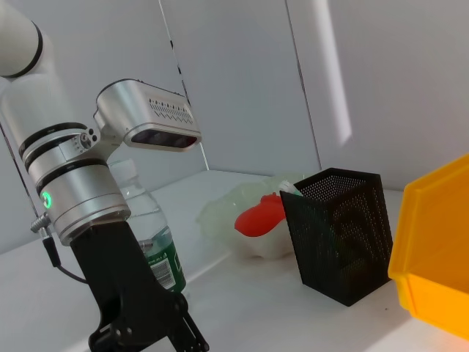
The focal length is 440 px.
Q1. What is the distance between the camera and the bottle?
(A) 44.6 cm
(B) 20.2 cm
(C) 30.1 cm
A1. (A)

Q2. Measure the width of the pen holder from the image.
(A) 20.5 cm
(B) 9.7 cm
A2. (B)

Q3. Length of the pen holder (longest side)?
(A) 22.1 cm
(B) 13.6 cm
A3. (B)

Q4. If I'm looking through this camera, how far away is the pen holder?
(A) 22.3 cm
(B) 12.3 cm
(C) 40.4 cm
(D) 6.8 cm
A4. (C)

